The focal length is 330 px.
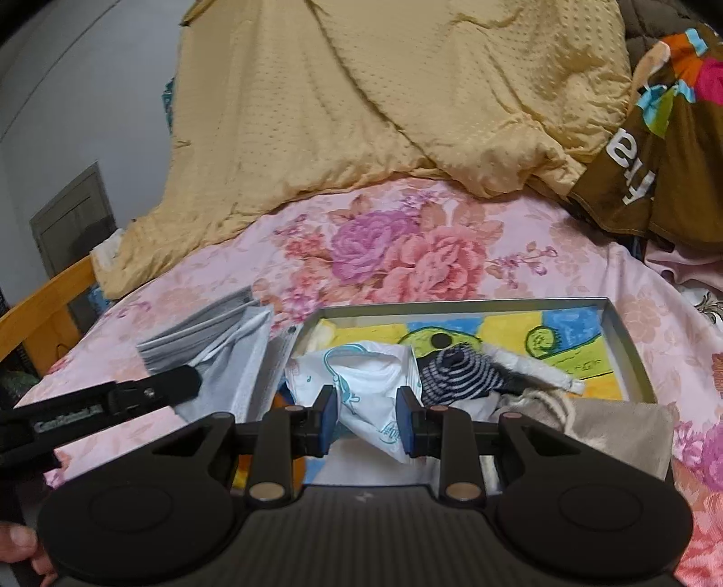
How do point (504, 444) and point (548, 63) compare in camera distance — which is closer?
point (504, 444)

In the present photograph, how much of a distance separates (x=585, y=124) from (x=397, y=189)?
0.329 m

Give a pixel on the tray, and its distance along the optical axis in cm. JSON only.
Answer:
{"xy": [451, 304], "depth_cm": 36.9}

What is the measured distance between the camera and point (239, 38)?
673 millimetres

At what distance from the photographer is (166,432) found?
27.8 cm

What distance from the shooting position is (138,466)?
0.179 ft

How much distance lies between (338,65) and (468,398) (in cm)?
74.9

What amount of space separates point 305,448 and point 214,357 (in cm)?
11.8

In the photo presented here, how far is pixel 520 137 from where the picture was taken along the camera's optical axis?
39.3 cm

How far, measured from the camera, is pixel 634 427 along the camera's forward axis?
15.7cm

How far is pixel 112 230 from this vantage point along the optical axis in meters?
1.178

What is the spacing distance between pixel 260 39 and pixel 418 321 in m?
0.785

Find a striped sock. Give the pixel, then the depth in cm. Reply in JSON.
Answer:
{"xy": [457, 374], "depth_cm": 22.8}

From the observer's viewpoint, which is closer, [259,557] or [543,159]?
[259,557]

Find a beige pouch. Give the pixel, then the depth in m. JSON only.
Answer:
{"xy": [611, 423], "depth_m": 0.167}

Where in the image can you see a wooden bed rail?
(49,297)

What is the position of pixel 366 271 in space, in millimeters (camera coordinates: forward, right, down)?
(464, 1, -58)

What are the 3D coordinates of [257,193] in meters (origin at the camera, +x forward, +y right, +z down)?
(0.574, -0.200, -0.222)

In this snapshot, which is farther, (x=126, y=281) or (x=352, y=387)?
(x=126, y=281)

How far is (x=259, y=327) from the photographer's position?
180mm

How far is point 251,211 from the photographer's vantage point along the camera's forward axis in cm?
57.5
